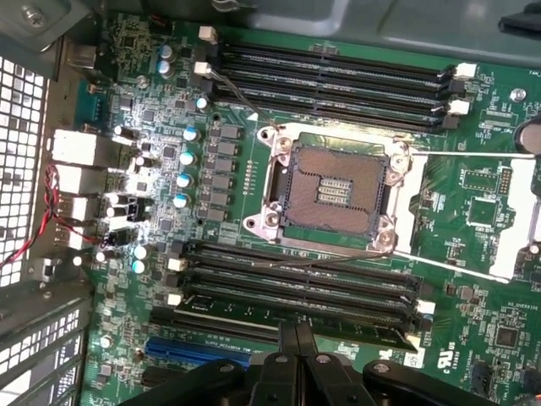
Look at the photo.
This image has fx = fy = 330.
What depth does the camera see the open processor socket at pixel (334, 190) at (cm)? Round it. 21
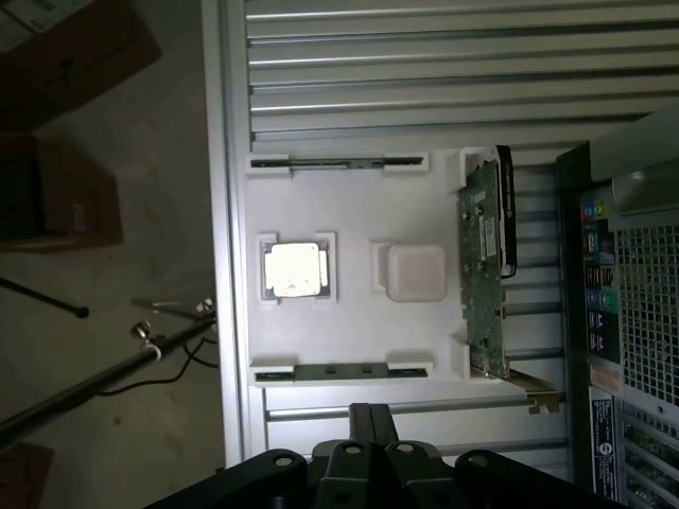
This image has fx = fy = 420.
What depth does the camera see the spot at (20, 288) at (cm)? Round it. 106
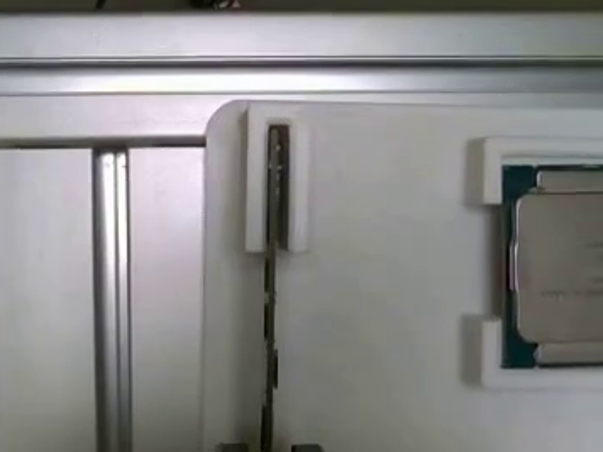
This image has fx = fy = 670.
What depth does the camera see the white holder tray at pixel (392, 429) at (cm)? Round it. 18
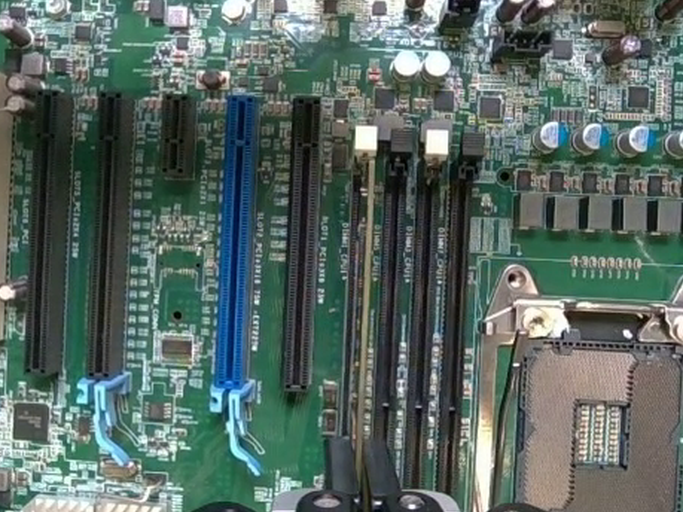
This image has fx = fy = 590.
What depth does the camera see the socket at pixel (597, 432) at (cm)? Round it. 19
